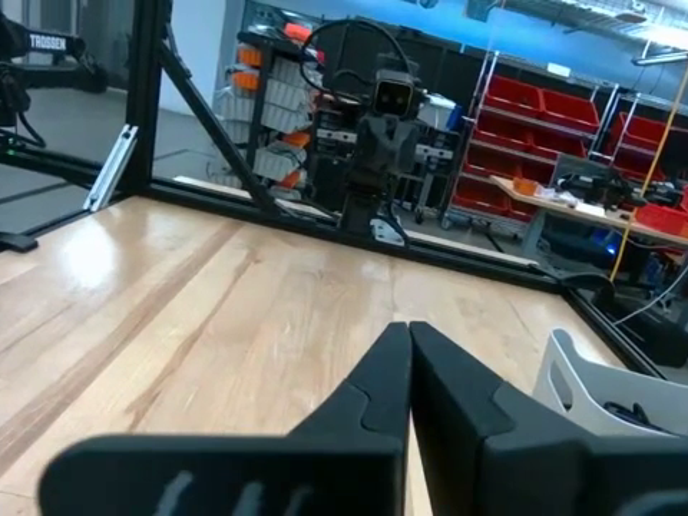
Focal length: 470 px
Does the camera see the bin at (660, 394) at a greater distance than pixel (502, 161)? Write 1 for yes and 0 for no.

0

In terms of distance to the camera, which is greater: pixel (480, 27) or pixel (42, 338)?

pixel (480, 27)

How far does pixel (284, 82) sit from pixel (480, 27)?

around 256 cm

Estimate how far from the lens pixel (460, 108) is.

around 391 cm

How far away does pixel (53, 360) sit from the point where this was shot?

around 34 cm

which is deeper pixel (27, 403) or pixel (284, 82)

pixel (284, 82)

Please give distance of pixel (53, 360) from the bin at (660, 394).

around 51 cm

